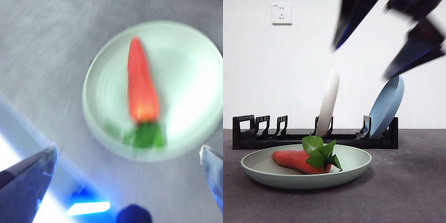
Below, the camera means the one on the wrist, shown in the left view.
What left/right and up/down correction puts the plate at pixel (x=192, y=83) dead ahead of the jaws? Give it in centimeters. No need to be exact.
Right by 9 cm, then up by 0 cm.
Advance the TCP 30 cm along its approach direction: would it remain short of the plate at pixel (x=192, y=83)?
No.
